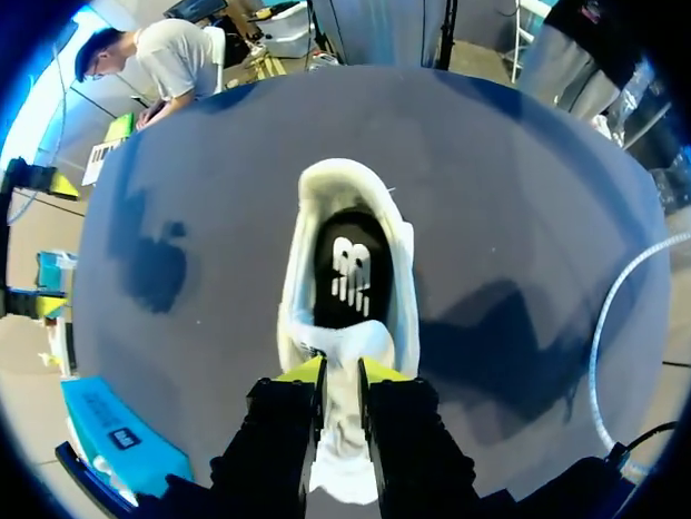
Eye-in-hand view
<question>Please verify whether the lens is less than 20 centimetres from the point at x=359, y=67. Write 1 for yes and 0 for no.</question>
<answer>0</answer>
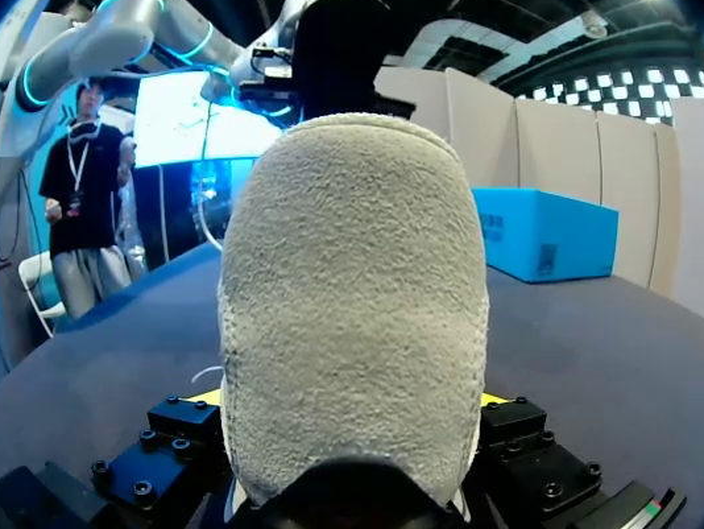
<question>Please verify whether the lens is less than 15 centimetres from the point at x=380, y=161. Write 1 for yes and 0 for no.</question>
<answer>1</answer>
